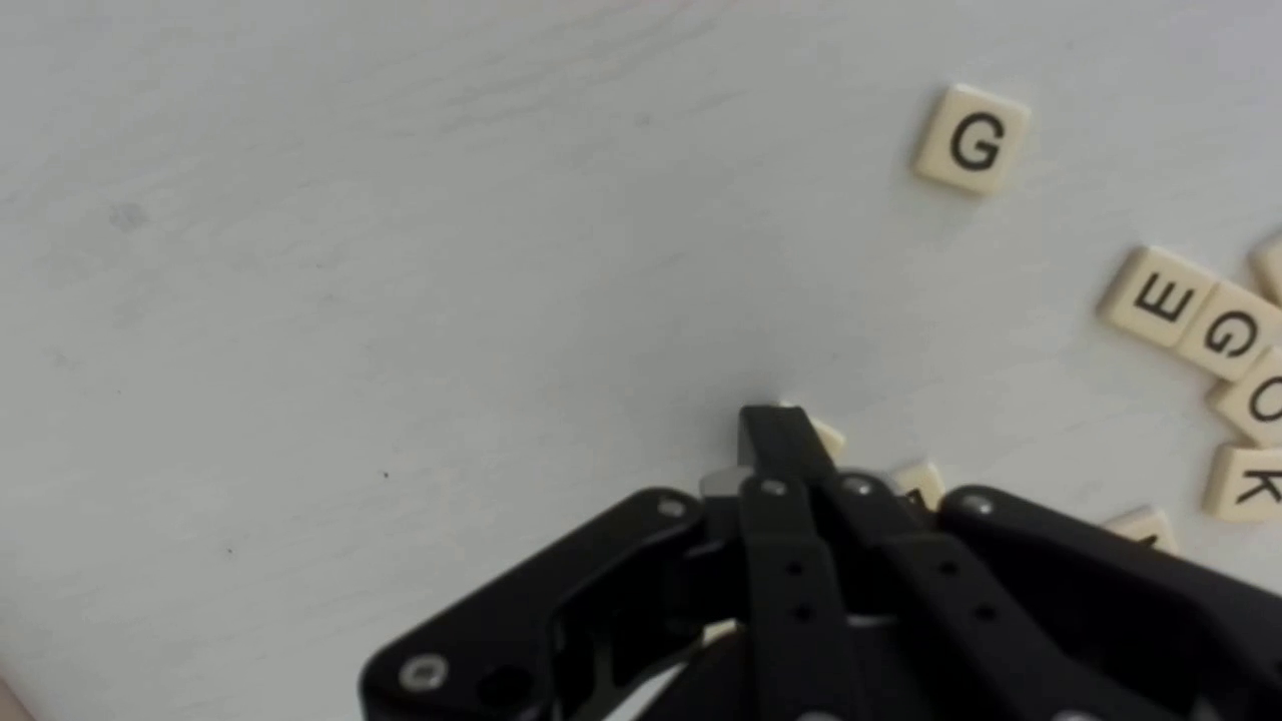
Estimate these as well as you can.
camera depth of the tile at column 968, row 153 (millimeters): 154
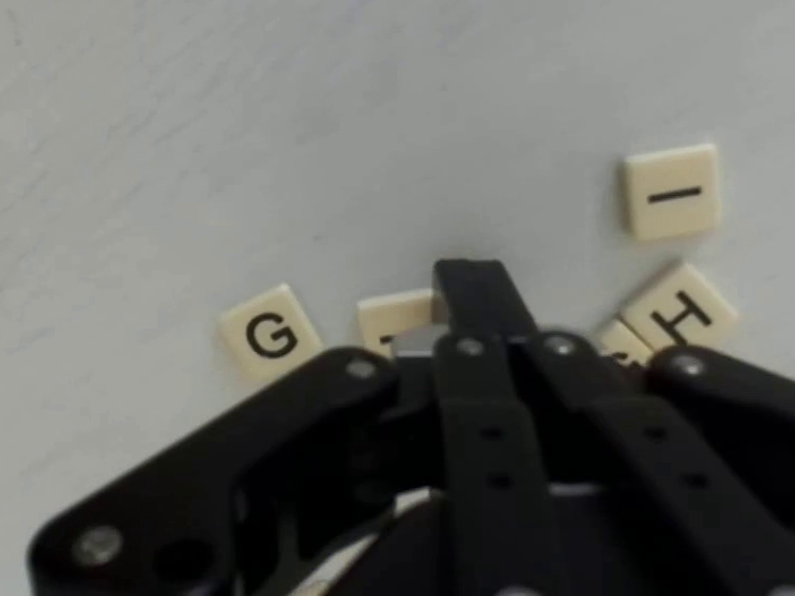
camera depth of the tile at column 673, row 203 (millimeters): 168
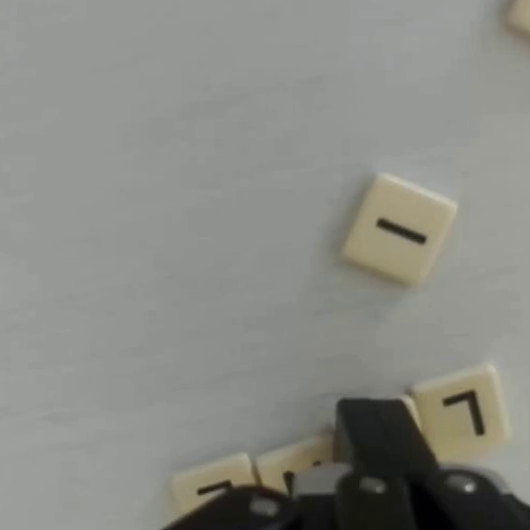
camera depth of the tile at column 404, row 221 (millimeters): 159
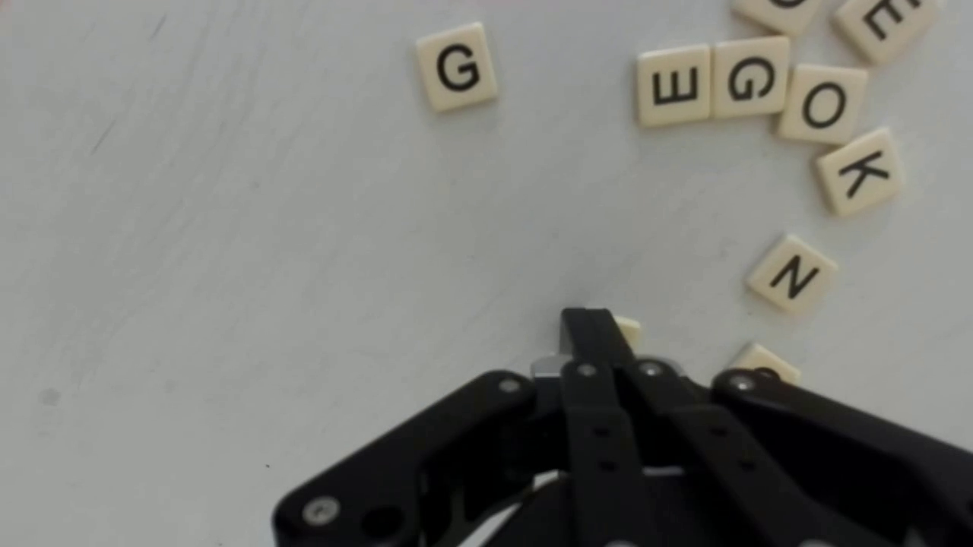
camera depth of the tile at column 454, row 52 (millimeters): 145
